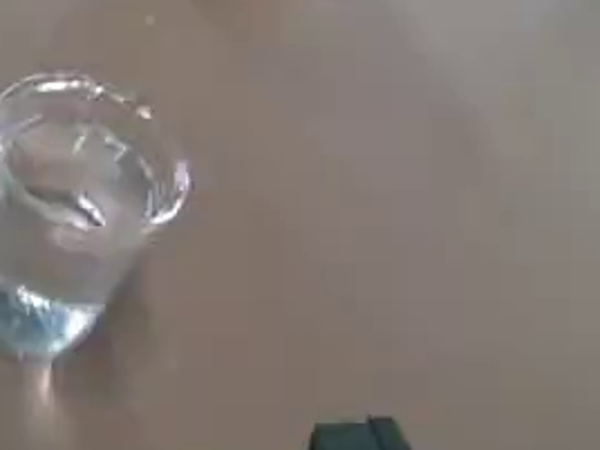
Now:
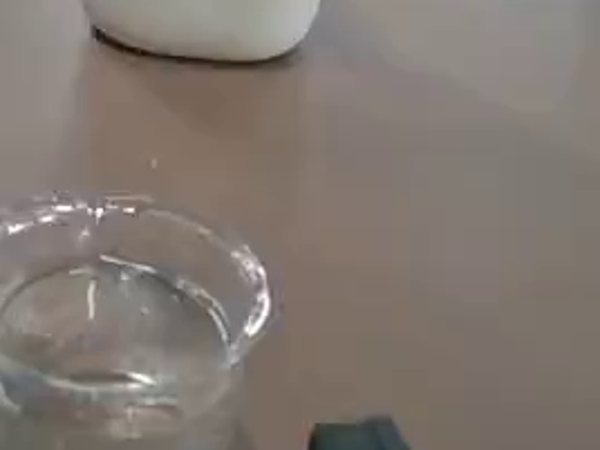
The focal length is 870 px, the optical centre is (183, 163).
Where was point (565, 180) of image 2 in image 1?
[456, 148]
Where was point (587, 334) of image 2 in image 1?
[406, 270]
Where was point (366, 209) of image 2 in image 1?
[295, 119]
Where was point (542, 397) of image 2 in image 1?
[352, 301]
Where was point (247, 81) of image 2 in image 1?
out of view
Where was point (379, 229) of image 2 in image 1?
[298, 139]
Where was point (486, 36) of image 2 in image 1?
out of view
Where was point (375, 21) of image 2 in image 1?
out of view
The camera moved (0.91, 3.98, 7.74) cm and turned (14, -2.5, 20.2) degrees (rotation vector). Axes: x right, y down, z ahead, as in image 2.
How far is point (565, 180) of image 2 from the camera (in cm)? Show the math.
Match in image 1: (456, 148)
Lens distortion: small
Corrected for the turn = (456, 148) rotated by (-14, 2.5, -20.2) degrees = (516, 257)
Shift in y = 257 - 180 = 77 px
Pixels from centre = 257 - 163 = 94 px
Depth = (focal length * move down - pixels from centre * move ahead) / shift = (870 * 3.98 - 94 * 7.74) / 77 = (3462.6 - 727.56) / 77 = 2735.04 / 77 = 35.5 cm
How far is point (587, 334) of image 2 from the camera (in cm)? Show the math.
Match in image 1: (406, 270)
Lens distortion: small
Corrected for the turn = (406, 270) rotated by (-14, 2.5, -20.2) degrees = (522, 396)
Shift in x = 522 - 587 = -65 px
Pixels from centre = 522 - 183 = 339 px
Depth = (focal length * move right - pixels from centre * move ahead) / shift = (870 * 0.91 - 339 * 7.74) / (-65) = (791.7 - 2623.86) / (-65) = -1832.16 / (-65) = 28.2 cm
